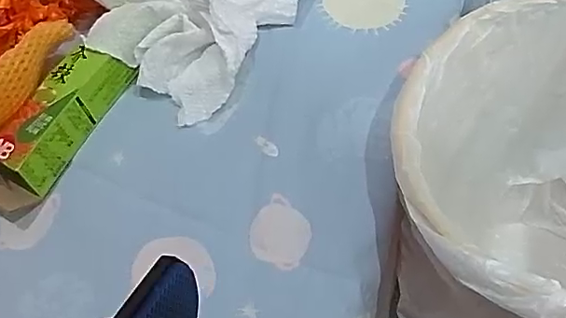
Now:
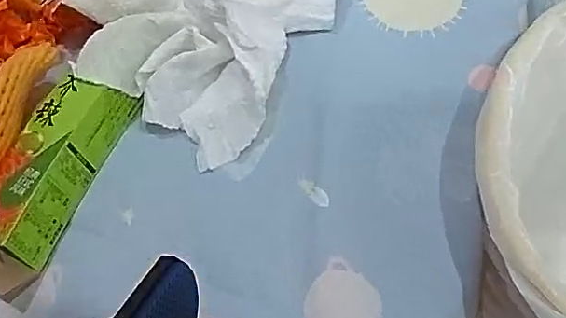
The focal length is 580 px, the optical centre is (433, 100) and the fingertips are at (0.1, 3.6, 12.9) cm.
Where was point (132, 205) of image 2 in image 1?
[123, 150]
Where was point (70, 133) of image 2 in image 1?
[78, 90]
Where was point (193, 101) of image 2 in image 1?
[179, 73]
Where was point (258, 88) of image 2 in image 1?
[231, 64]
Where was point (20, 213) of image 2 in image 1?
[32, 147]
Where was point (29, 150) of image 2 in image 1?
[44, 101]
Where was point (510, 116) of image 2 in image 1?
[423, 92]
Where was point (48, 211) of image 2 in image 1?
[54, 148]
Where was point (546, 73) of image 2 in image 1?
[463, 67]
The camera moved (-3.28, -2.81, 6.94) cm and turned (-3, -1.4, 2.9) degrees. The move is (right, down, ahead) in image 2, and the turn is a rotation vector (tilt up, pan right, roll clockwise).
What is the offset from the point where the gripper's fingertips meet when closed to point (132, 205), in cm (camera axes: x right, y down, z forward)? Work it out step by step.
Same point in image 1: (123, 150)
Lens distortion: large, but it mostly cancels out here
With the camera's turn undone = (123, 150) rotated by (3, 1.4, -2.9) degrees = (144, 134)
Parallax in y = 134 - 205 = -71 px
Pixels from centre = 134 - 100 = 34 px
Depth = (focal length * move down - pixels from centre * move ahead) / parallax = (580 * (-2.81) - 34 * 6.94) / (-71) = (-1629.8 - 235.96) / (-71) = -1865.76 / (-71) = 26.3 cm
Right of the camera: about -15.3 cm
Down from the camera: about 5.3 cm
Offset = (right, down, depth) - fingertips = (-15.3, 5.3, 26.3) - (0.1, 3.6, 12.9) = (-15.4, 1.7, 13.4) cm
Between the fingers? no
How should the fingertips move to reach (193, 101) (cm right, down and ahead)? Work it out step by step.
Same point in image 1: (179, 73)
Lens distortion: large, but it mostly cancels out here
With the camera's turn undone = (179, 73) rotated by (3, 1.4, -2.9) degrees = (193, 55)
Parallax in y = 55 - 101 = -46 px
Pixels from centre = 55 - 100 = -45 px
Depth = (focal length * move down - pixels from centre * move ahead) / parallax = (580 * (-2.81) - (-45) * 6.94) / (-46) = (-1629.8 - (-312.3)) / (-46) = -1317.5 / (-46) = 28.6 cm
Right of the camera: about -12.7 cm
Down from the camera: about 0.0 cm
Offset = (right, down, depth) - fingertips = (-12.7, 0.0, 28.6) - (0.1, 3.6, 12.9) = (-12.8, -3.6, 15.7) cm
Between the fingers? no
